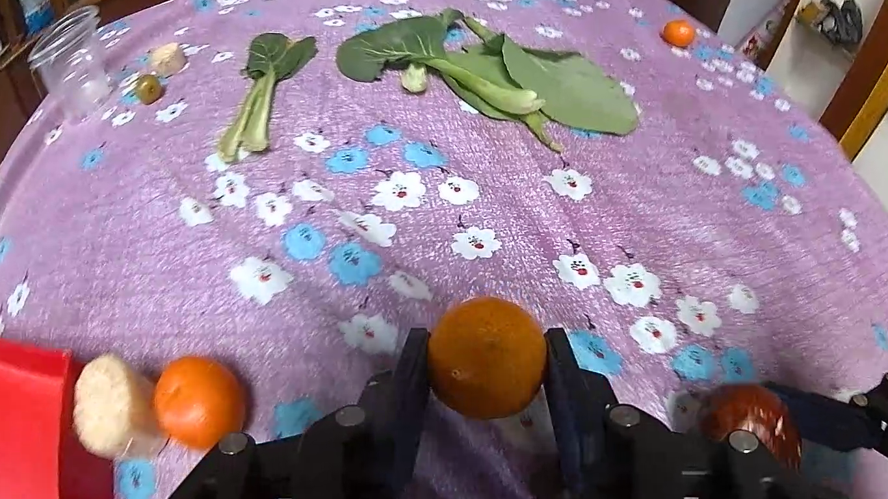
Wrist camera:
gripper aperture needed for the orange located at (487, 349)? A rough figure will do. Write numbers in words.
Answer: three centimetres
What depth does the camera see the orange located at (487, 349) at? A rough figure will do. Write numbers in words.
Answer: ten centimetres
